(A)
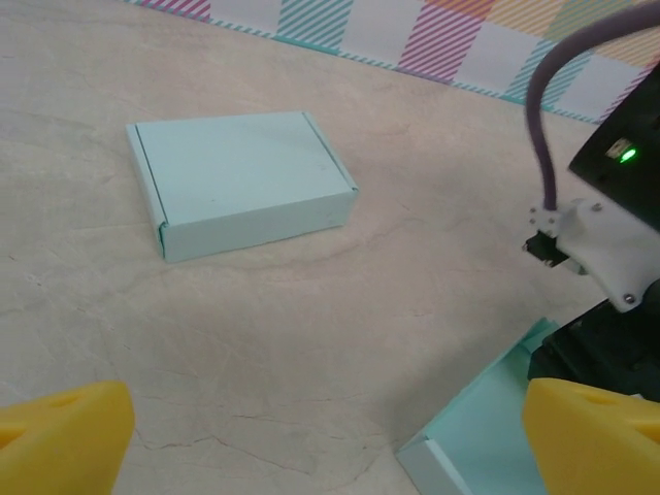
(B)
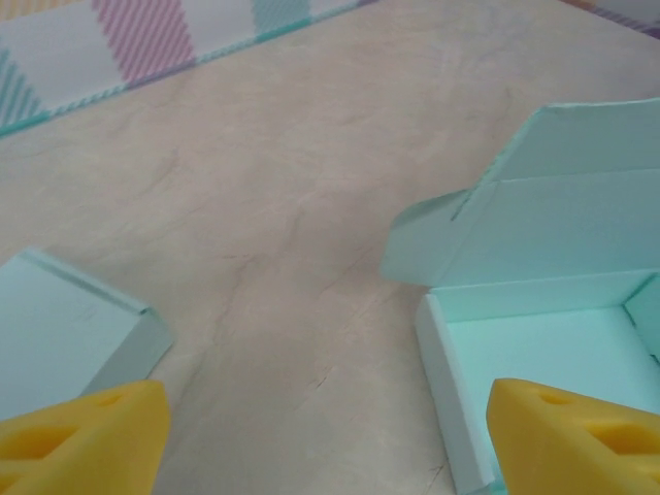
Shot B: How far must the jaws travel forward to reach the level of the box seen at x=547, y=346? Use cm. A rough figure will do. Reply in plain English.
That'd be 14 cm.
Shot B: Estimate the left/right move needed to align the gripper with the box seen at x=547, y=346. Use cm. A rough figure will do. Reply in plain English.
Just about 14 cm right.
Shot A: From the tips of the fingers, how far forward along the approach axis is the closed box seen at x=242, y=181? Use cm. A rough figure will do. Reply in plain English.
It's 22 cm.
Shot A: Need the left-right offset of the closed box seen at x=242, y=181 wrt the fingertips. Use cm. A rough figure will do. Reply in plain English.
6 cm left or so.
